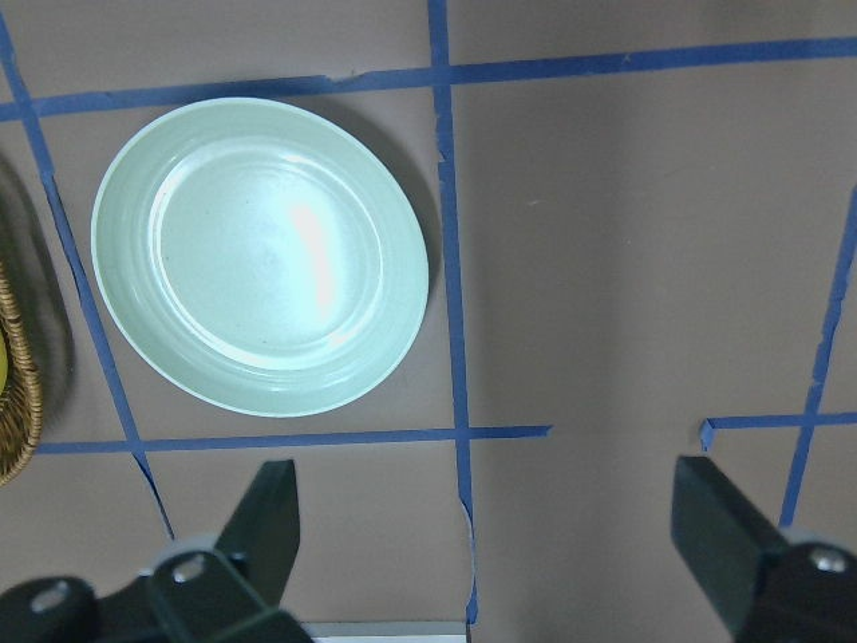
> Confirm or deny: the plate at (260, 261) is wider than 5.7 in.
Yes
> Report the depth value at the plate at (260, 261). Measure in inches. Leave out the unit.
15.0
